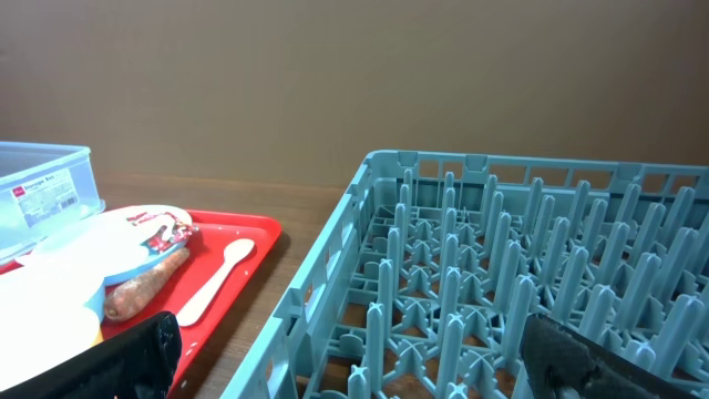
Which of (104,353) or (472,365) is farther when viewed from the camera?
(472,365)

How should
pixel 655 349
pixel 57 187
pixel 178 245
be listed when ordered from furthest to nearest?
pixel 57 187
pixel 178 245
pixel 655 349

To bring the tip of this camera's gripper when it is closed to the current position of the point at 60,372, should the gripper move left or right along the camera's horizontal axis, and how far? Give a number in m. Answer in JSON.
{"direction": "left", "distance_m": 0.050}

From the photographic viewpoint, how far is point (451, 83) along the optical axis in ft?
1.810

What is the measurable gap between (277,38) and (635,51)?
0.519 metres

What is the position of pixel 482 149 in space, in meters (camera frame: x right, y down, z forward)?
(0.213, -0.080, 0.581)

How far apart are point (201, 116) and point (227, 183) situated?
0.131m

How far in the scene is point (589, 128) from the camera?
0.536 m

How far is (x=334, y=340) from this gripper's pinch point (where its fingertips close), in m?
0.244

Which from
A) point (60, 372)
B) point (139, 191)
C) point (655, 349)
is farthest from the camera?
point (139, 191)

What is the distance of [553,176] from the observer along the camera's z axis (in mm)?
498

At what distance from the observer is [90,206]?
1.865ft

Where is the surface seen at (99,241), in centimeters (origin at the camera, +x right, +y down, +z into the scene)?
(-34.1, 5.8, 48.2)

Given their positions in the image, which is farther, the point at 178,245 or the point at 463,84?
the point at 463,84

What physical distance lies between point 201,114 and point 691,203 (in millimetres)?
731

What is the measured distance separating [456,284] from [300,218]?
0.943 ft

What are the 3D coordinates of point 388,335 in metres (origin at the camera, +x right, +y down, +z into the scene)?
(0.033, 0.121, 0.318)

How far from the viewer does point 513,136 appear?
0.564 meters

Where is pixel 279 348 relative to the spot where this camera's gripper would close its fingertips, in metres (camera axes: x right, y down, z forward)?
(-0.044, 0.059, 0.129)

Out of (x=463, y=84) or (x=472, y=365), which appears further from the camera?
(x=463, y=84)

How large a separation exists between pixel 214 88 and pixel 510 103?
0.494 meters

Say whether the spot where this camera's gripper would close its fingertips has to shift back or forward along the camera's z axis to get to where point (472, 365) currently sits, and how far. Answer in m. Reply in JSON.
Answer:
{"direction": "forward", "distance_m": 0.177}

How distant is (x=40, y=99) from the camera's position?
0.716m

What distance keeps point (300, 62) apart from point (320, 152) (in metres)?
0.153

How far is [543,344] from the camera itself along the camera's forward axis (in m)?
0.086

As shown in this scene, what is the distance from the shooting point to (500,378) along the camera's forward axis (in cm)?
29.4

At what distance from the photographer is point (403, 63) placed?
1.820 feet
